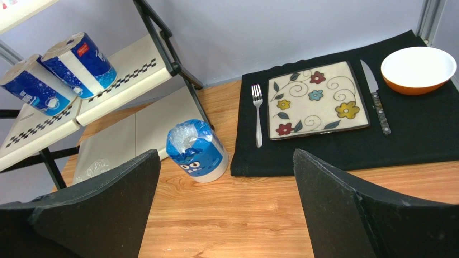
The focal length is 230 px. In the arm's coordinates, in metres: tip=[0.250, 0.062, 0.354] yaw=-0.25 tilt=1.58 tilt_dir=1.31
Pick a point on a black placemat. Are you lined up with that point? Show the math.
Black placemat: at (421, 142)
Where the gripper would land if lowered vertically: (300, 257)
Error right in the picture ≈ 0.251 m
Error up in the picture ≈ 0.165 m
Picture right, in the arm's axes = (cos(yaw), sin(yaw)) = (cos(-0.25), sin(-0.25)) = (0.969, -0.247)
Picture up, in the arm's axes = (-sin(yaw), cos(yaw)) = (0.247, 0.969)
Move = error right × picture right + error up × picture up = 0.251 × (0.969, -0.247) + 0.165 × (0.247, 0.969) = (0.284, 0.098) m
New position = tip + move = (0.250, 0.062) + (0.284, 0.098) = (0.534, 0.160) m
Distance to move = √(0.284² + 0.098²) = 0.300 m
Lined up (within 0.02 m)? 0.300 ≥ 0.02, so no
